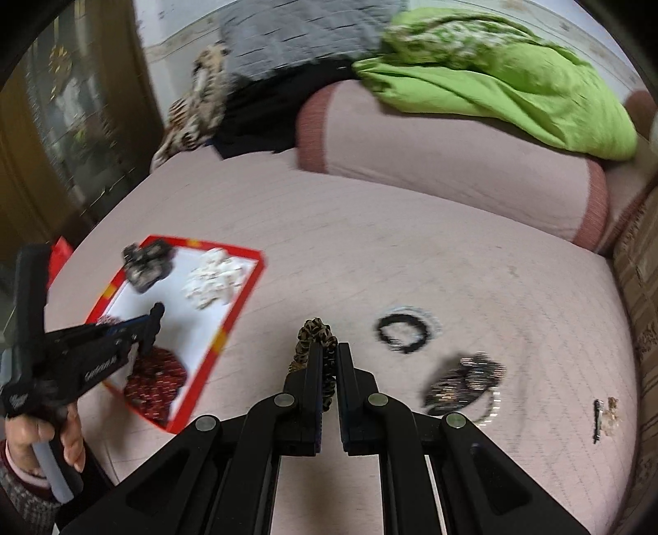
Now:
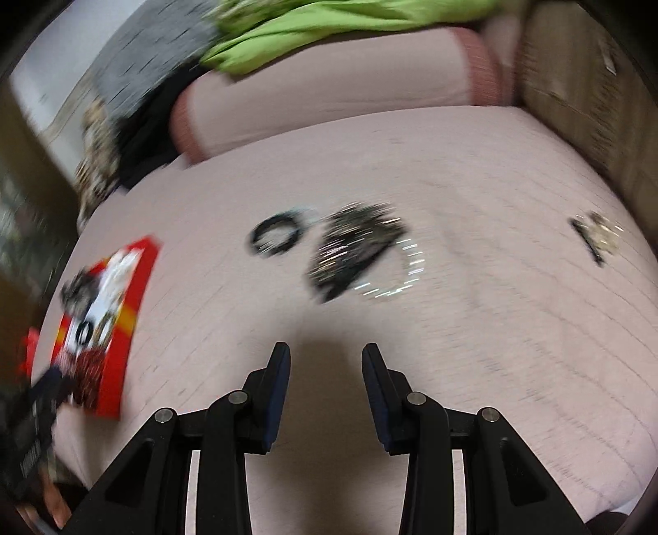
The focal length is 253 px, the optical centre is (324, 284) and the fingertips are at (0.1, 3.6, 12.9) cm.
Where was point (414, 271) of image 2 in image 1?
[491, 414]
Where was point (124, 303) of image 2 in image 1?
[221, 323]
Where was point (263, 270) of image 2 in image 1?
[384, 361]
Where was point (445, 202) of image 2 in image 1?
[529, 360]
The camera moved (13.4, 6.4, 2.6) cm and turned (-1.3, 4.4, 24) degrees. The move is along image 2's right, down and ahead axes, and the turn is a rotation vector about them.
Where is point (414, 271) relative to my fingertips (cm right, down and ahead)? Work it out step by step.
Same point in image 1: (491, 414)
Lens distortion: too large to triangulate
Depth ~ 19.8 cm
Right of the camera ~ 7.3 cm
Down from the camera ~ -1.1 cm
From the fingertips = (right, down, depth) - fingertips = (7.3, -1.1, 19.8) - (0.1, 3.6, 12.9) = (7.2, -4.7, 6.9) cm
If I closed now, would that point be between the fingertips? no
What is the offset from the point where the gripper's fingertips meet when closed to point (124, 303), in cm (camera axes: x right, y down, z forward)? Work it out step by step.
Same point in image 1: (221, 323)
Lens distortion: too large to triangulate
Depth ~ 23.7 cm
Right of the camera ~ -24.5 cm
Down from the camera ~ 2.4 cm
From the fingertips = (right, down, depth) - fingertips = (-24.5, 2.4, 23.7) - (0.1, 3.6, 12.9) = (-24.6, -1.2, 10.8) cm
If I closed now, would that point be between the fingertips? no
